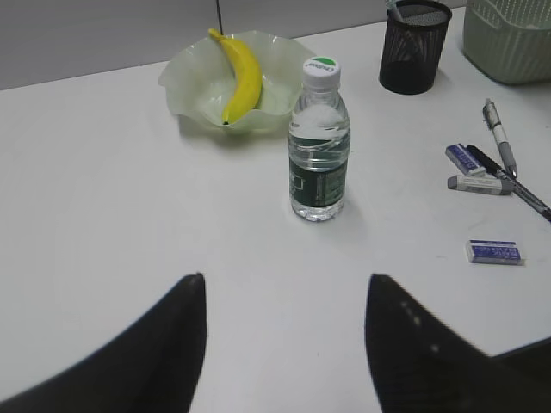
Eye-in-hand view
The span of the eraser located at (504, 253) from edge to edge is 2.3 cm.
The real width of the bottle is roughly 5.5 cm.
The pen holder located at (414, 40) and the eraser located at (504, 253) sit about 29.2 cm from each other.
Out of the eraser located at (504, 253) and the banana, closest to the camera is the eraser.
